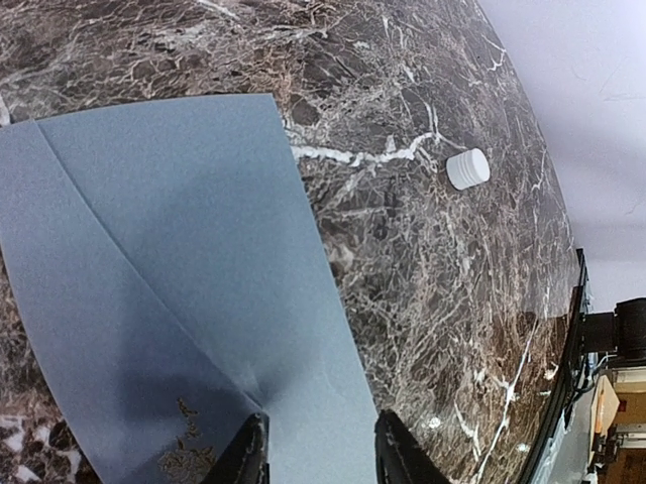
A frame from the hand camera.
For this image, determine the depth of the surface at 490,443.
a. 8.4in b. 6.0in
a. 8.4in

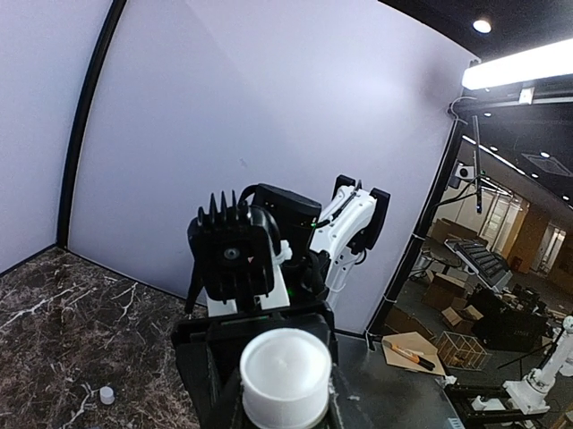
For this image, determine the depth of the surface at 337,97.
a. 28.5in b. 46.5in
a. 28.5in

